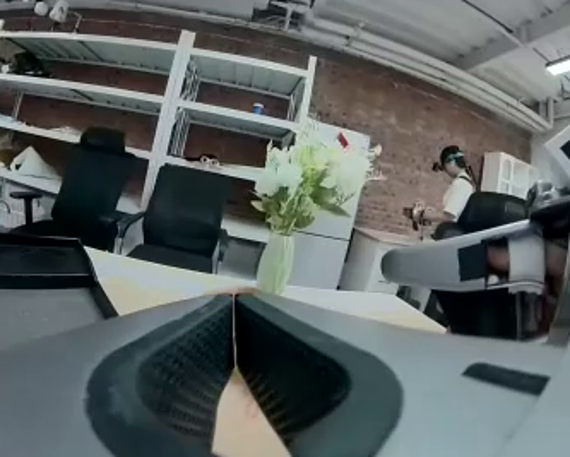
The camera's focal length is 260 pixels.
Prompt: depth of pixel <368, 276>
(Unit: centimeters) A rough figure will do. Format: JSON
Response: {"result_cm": 224}

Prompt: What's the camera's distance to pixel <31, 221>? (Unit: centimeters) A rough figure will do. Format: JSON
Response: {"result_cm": 107}

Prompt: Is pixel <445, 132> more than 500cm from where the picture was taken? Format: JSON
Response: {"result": false}

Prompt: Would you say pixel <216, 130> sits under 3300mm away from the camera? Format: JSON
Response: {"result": true}

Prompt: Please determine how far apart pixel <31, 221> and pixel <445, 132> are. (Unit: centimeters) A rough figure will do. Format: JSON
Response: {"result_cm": 393}

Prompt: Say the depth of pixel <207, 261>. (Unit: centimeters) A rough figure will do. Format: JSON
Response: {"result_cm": 149}

